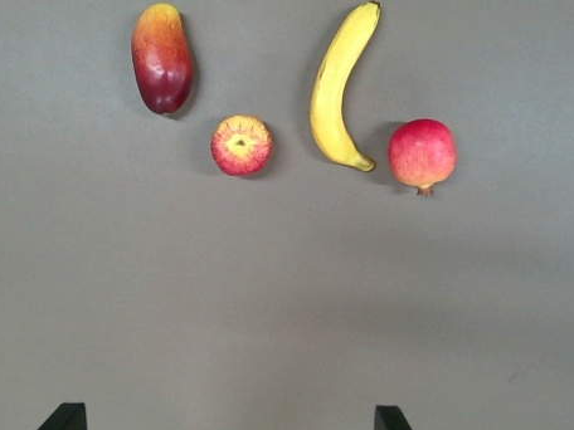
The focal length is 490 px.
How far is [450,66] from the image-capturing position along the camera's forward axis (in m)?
0.611

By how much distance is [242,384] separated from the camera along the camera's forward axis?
25.95 inches

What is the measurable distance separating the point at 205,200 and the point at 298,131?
5.77 inches

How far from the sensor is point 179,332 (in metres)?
0.647

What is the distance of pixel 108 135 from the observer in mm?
611

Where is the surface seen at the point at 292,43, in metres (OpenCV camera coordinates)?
(0.006, -0.206, 0.603)

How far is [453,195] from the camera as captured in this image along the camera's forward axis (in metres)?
0.632

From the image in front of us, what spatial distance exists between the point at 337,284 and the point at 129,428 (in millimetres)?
361

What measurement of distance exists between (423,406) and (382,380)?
71 millimetres

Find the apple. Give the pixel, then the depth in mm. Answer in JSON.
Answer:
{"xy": [242, 147], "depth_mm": 553}

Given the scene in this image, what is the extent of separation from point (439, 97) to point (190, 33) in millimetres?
313

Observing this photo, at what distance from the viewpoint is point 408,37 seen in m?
0.605

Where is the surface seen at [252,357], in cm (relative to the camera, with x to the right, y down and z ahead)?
(-4.8, 19.5, 65.5)

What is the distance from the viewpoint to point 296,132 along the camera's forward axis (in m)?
0.617

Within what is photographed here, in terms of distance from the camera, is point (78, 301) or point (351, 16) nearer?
point (351, 16)

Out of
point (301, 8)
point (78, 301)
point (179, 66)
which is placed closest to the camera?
point (179, 66)

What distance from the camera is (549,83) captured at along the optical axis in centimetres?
61.7

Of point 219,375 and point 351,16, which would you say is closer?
point 351,16

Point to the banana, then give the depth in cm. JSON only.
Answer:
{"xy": [339, 89], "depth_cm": 57.3}
